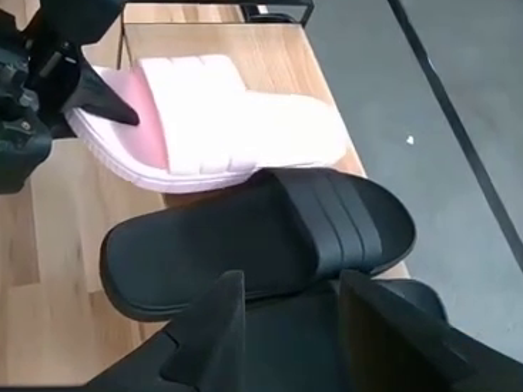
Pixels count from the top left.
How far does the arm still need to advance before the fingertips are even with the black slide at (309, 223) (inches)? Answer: 9 inches.
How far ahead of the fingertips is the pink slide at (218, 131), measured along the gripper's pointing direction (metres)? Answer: 0.25 metres.
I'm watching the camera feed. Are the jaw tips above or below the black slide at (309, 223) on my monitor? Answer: Below.
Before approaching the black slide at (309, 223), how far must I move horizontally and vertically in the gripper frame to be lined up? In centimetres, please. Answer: 3 centimetres right; 8 centimetres down.
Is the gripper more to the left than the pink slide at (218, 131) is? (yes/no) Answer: No.
